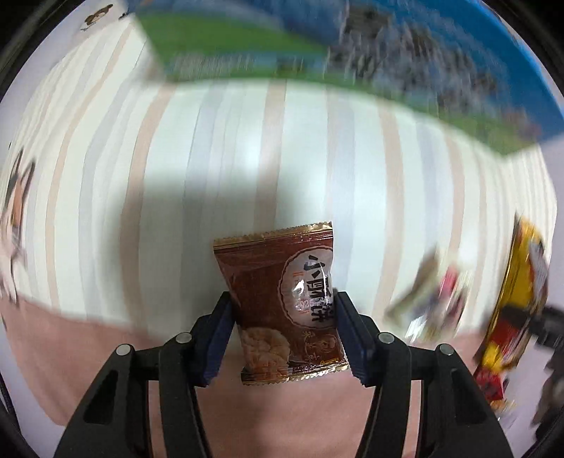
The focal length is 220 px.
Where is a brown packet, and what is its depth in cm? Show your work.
Position in the image: (277, 276)
Edge pixels: (235, 313), (332, 297)
Size in pixels = sqrt((332 - 235)^2 + (313 - 297)^2) = 98 px
Physical size ≈ 4.9 cm
Distance from the camera = focal length * physical size / size in pixels = 220 * 4.9 / 98 = 11.0 cm
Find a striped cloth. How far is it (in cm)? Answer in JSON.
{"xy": [149, 169], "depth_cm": 11.0}
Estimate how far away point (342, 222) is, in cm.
11.8
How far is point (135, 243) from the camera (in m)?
0.11
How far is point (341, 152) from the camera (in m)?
0.12
